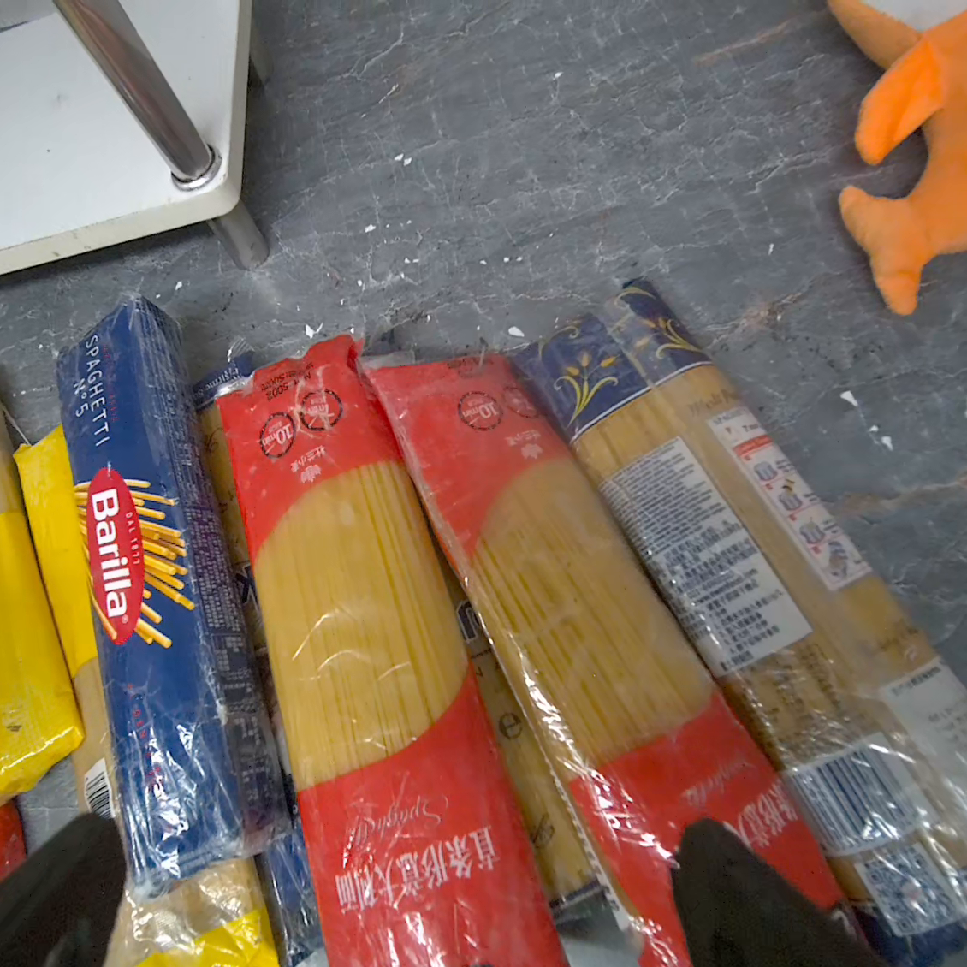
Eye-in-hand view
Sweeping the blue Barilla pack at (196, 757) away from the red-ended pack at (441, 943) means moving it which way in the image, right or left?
left

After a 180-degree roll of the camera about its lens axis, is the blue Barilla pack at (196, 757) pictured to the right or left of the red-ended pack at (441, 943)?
right

